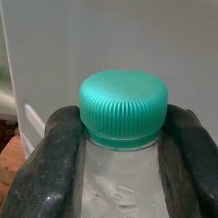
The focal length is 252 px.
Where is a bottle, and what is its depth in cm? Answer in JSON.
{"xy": [119, 205], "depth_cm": 10.5}
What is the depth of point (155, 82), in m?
0.09
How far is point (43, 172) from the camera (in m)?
0.06
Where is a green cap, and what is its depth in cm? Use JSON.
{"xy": [122, 107], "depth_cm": 7.3}
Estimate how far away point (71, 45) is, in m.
0.33
